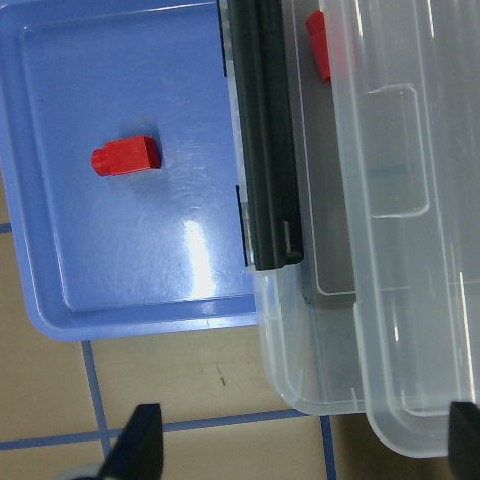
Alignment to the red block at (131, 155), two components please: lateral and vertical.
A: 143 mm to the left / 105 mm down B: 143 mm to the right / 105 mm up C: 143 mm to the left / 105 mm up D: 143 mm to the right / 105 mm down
C
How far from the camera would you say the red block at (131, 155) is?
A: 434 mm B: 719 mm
A
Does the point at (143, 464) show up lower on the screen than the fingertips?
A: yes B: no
A
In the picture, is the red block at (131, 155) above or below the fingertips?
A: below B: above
B
